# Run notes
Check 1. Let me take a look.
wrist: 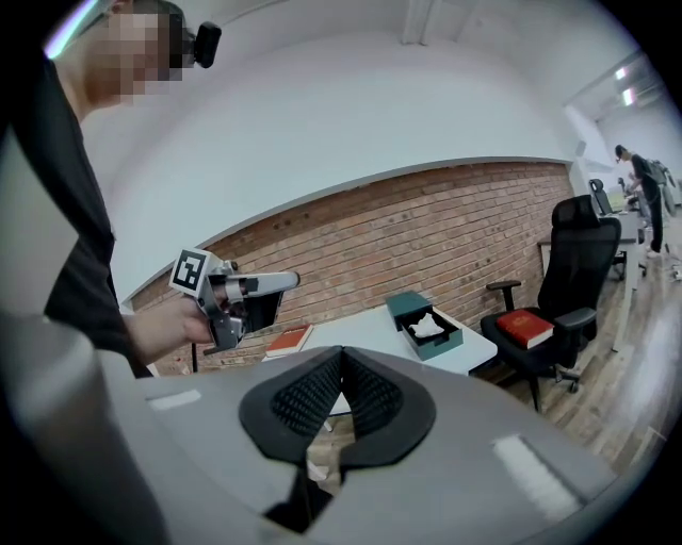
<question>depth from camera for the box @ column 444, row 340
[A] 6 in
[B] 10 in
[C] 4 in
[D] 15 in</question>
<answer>D</answer>
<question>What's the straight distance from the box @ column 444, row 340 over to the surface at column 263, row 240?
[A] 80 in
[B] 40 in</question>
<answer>B</answer>
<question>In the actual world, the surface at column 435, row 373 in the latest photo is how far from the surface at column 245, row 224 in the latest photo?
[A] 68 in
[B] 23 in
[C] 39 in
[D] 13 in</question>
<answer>C</answer>
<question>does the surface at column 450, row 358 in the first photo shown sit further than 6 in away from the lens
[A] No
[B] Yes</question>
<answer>B</answer>
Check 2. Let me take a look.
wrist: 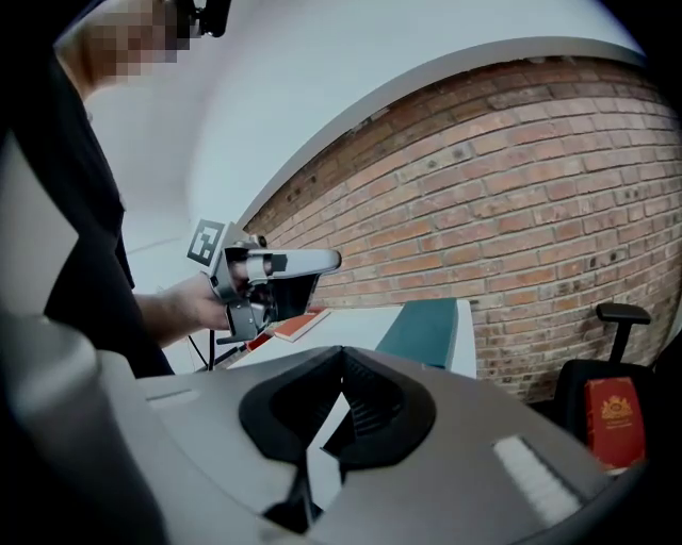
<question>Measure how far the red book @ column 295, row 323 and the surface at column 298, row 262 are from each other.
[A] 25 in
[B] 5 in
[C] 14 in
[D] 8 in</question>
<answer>A</answer>
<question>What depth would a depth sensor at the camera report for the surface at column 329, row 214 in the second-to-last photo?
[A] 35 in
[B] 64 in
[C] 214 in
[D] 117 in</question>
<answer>A</answer>
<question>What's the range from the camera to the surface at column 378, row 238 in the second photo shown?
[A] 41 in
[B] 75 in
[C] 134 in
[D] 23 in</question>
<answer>D</answer>
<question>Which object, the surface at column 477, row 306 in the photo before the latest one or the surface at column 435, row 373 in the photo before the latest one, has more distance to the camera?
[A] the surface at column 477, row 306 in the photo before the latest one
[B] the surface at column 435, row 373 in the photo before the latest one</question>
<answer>A</answer>
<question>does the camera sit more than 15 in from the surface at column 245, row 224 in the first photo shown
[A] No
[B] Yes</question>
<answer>B</answer>
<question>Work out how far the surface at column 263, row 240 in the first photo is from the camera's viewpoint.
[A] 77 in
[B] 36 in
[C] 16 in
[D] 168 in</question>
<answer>B</answer>
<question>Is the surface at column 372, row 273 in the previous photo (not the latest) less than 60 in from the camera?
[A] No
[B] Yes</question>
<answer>B</answer>
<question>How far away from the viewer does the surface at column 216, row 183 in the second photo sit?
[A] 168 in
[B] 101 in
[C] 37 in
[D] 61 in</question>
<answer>C</answer>
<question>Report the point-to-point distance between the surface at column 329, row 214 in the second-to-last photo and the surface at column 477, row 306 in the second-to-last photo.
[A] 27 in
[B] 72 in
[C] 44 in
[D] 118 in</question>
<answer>C</answer>
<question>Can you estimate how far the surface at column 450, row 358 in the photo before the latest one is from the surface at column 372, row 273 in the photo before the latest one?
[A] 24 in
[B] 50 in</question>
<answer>A</answer>
